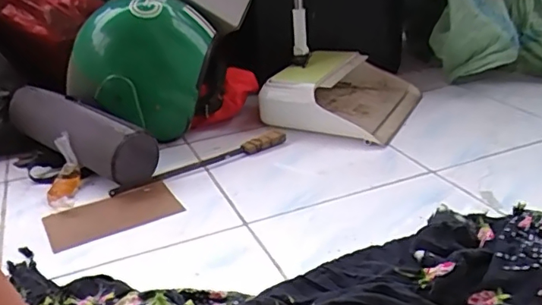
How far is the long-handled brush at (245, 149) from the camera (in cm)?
85.0
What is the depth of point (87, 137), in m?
0.817
